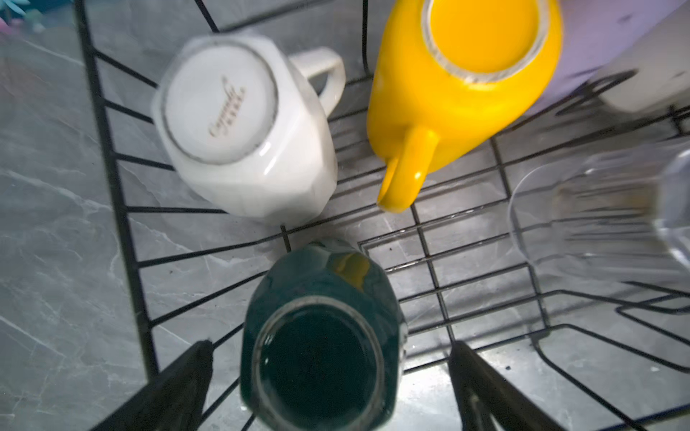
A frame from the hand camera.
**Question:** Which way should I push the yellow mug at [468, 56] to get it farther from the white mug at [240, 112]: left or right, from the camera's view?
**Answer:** Right

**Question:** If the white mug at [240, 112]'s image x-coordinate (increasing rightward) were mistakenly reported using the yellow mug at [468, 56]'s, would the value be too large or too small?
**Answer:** Too large

